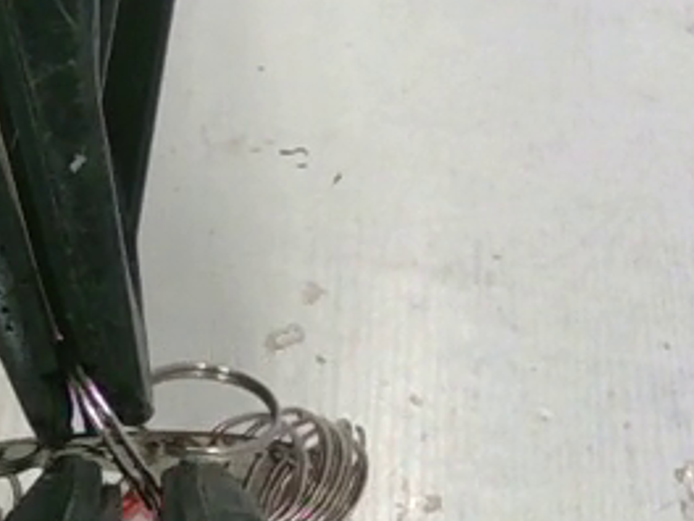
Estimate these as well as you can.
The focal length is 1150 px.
Q1. Would you say pixel (14, 264) or pixel (529, 72) is farther from the camera? Reply in plain English.
A1. Of pixel (14, 264) and pixel (529, 72), the more remote from the camera is pixel (529, 72).

Q2. how far away is pixel (274, 106) from the camera in this shot
Reply in plain English.
A2. The estimated depth of pixel (274, 106) from the camera is 370 millimeters.

Q3. How much farther away does pixel (324, 198) sit than pixel (17, 111)? Reply in plain English.
A3. Relative to the camera, pixel (324, 198) is deeper than pixel (17, 111) by 235 millimeters.

Q4. Which is the more distant of pixel (485, 217) and pixel (72, 51)? Reply in plain English.
A4. Comparing pixel (485, 217) with pixel (72, 51), the object at greater depth is pixel (485, 217).

Q5. Compute the norm of the vector from pixel (17, 111) to pixel (324, 198). Reply in plain English.
A5. In the real scene, pixel (17, 111) and pixel (324, 198) are separated by 236 millimeters, point to point.

